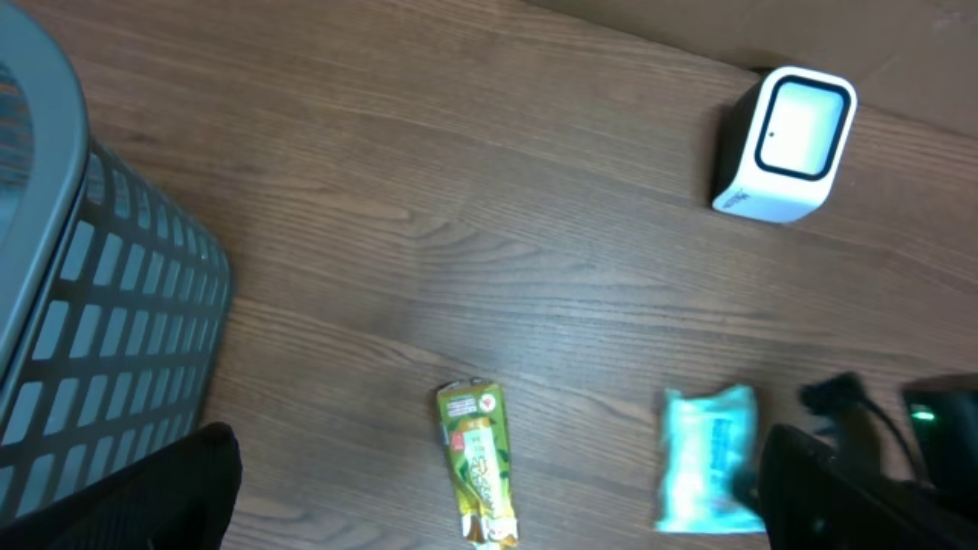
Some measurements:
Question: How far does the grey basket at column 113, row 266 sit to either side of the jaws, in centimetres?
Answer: left: 19.1 centimeters

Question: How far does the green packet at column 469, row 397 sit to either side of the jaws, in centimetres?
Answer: left: 1.9 centimeters

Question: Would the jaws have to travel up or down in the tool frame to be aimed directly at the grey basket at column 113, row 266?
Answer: down

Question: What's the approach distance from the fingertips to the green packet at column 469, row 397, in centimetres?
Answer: around 25.9 centimeters

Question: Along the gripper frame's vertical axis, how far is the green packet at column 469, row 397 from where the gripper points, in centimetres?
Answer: down: 20.2 centimeters

